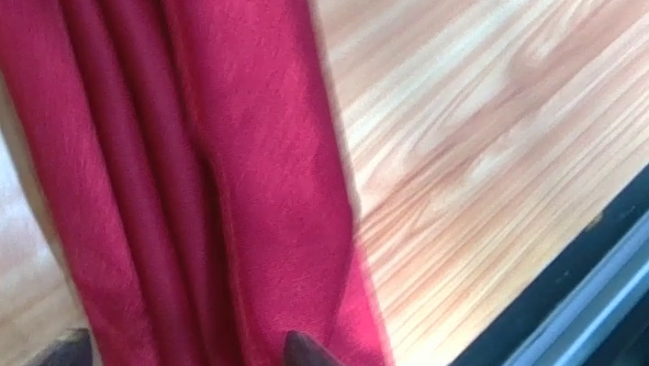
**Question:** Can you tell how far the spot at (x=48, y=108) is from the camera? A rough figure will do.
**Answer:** It's roughly 16 cm from the lens.

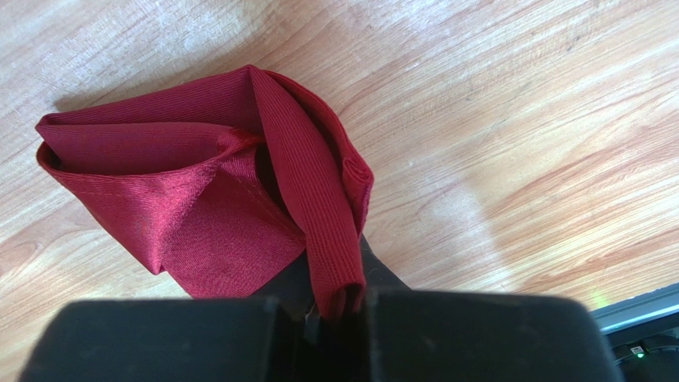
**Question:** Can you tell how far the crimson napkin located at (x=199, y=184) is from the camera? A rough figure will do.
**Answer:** It's roughly 13 cm from the lens.

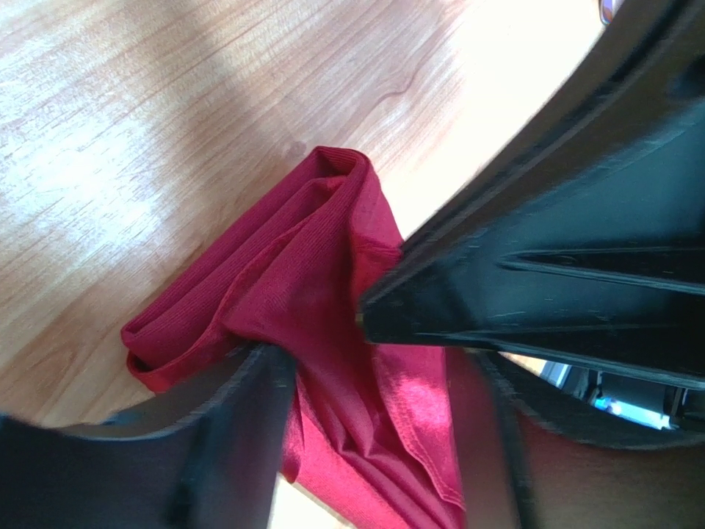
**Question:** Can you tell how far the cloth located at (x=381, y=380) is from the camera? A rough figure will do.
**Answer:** It's roughly 13 cm from the lens.

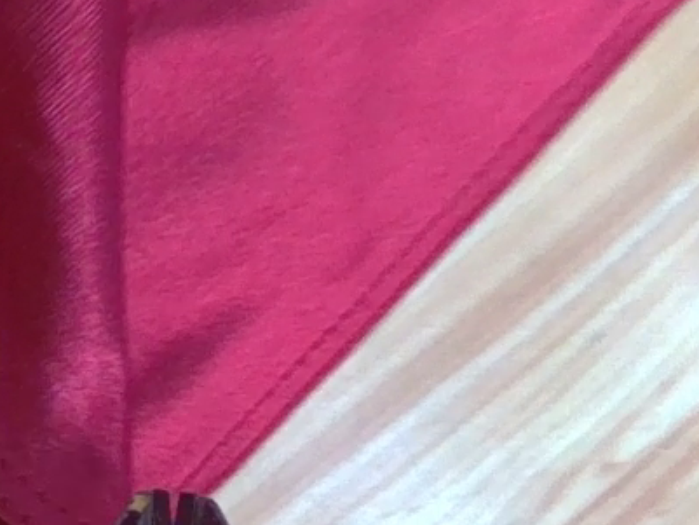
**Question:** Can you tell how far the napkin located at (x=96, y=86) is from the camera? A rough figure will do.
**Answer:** It's roughly 16 cm from the lens.

